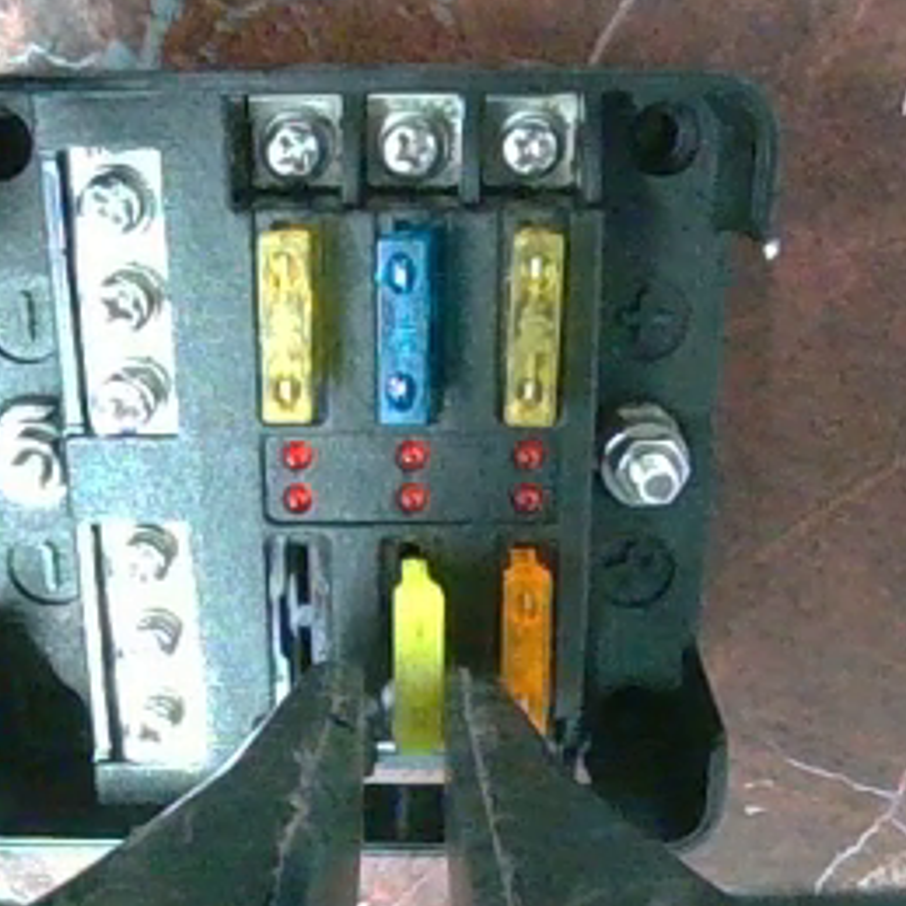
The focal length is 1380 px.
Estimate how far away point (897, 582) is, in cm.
17.8
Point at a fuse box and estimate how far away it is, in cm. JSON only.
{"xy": [344, 355], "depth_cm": 14.3}
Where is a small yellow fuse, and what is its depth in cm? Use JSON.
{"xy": [421, 613], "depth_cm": 14.8}
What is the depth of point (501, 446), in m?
0.15
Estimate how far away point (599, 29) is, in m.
0.16
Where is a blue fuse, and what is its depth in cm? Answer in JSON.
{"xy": [407, 264], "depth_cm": 13.6}
